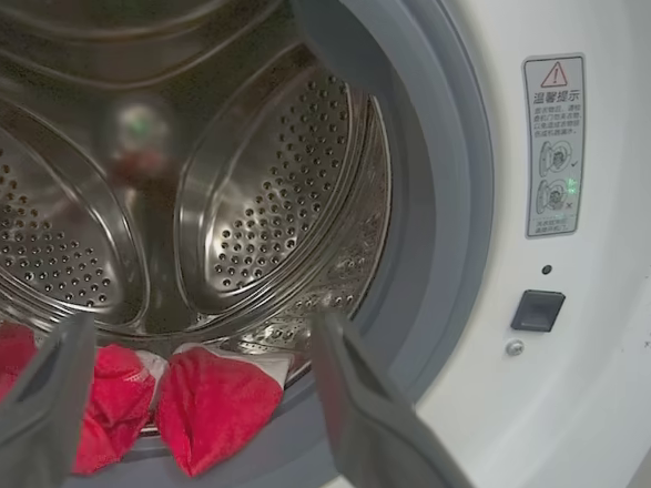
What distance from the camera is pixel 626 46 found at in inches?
9.42

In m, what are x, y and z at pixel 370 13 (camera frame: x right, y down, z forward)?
(0.016, -0.084, 0.204)

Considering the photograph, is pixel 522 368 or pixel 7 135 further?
pixel 7 135

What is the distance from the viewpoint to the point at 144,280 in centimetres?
59.0

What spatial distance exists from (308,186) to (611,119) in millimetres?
327

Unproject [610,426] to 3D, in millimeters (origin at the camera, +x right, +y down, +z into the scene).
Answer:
(144, 94, 314)

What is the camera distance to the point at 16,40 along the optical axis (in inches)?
17.16

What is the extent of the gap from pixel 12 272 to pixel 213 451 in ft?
1.214

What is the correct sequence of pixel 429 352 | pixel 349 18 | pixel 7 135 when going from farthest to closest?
pixel 7 135 > pixel 429 352 > pixel 349 18

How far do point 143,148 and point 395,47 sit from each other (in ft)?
1.250

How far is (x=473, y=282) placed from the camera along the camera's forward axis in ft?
0.889

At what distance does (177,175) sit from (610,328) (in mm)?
399

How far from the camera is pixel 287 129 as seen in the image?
52.7 centimetres

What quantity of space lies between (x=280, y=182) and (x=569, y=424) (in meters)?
0.334

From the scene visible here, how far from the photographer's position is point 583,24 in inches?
9.17

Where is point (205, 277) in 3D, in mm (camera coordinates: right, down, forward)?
(-132, 39, 592)

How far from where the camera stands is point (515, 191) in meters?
0.259

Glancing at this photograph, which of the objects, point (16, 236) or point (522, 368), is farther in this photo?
point (16, 236)

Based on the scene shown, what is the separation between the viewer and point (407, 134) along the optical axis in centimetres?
24.7

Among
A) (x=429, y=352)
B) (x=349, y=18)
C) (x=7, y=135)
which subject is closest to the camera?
(x=349, y=18)

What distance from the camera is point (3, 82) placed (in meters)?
0.456

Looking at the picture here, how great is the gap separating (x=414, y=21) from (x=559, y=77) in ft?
0.227
